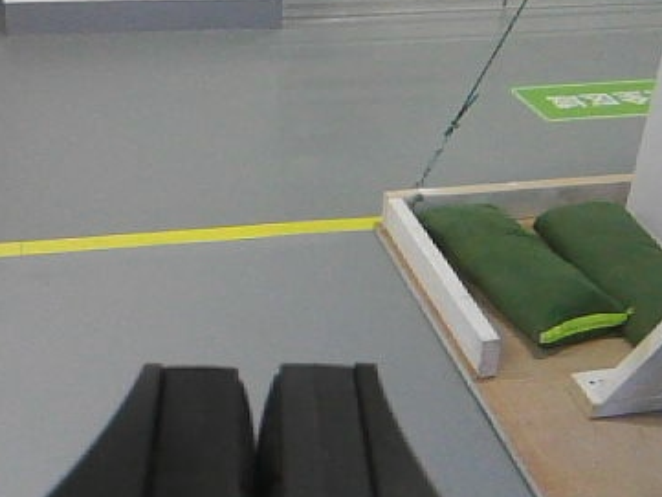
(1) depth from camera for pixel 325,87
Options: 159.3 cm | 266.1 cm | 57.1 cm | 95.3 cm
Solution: 266.1 cm
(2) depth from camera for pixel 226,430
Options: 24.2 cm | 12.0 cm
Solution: 12.0 cm
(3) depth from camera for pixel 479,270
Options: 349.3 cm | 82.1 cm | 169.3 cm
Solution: 169.3 cm
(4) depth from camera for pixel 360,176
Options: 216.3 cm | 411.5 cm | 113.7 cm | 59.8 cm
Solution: 216.3 cm
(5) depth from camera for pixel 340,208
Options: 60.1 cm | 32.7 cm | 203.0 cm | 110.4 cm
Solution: 203.0 cm
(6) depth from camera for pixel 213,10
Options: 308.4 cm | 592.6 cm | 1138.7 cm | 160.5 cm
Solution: 308.4 cm
